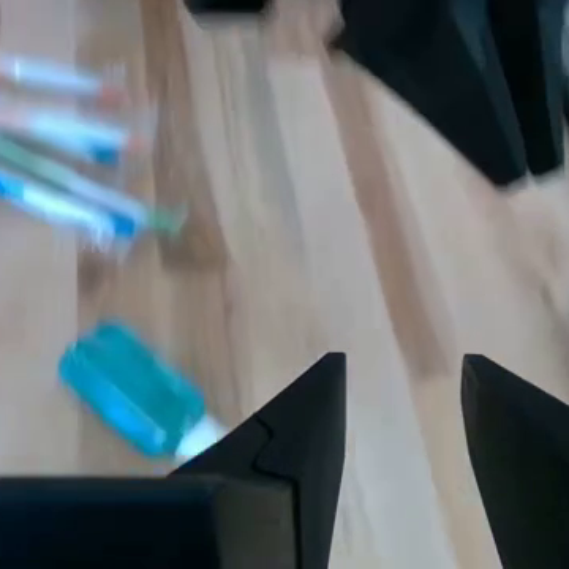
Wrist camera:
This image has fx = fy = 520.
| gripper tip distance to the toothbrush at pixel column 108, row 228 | 235 mm |
